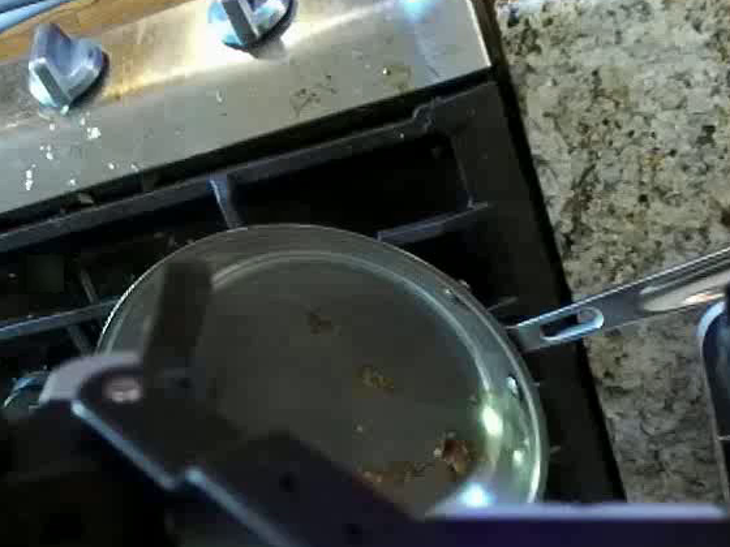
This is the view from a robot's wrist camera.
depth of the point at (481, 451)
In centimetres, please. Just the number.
57.4
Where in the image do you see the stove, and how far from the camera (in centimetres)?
(14, 156), 57.2 centimeters
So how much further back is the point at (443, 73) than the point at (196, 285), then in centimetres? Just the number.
36.8
